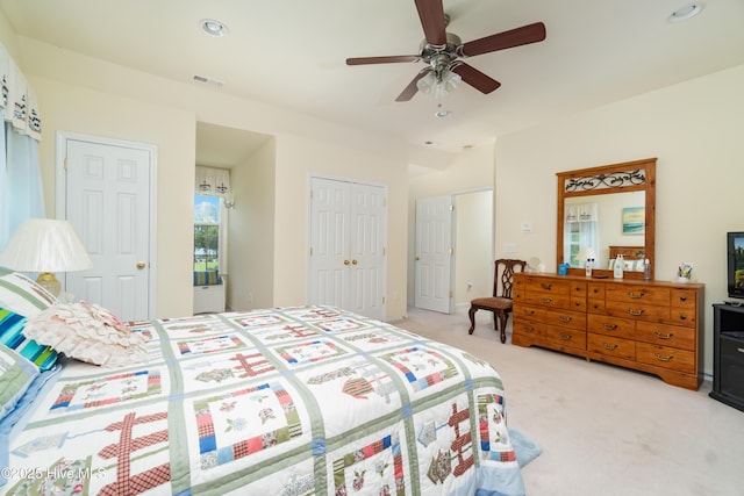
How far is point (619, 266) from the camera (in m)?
3.342
